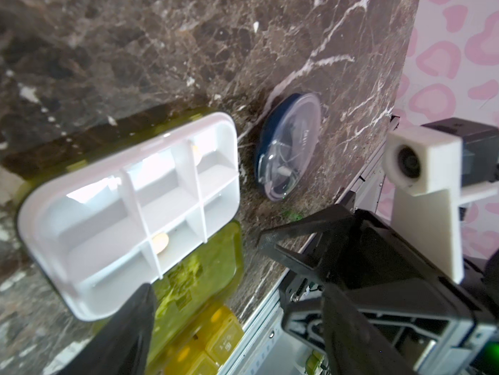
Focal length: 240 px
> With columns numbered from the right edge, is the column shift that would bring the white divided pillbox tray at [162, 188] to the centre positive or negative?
negative
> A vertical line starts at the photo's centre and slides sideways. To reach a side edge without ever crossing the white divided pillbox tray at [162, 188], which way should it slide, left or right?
right
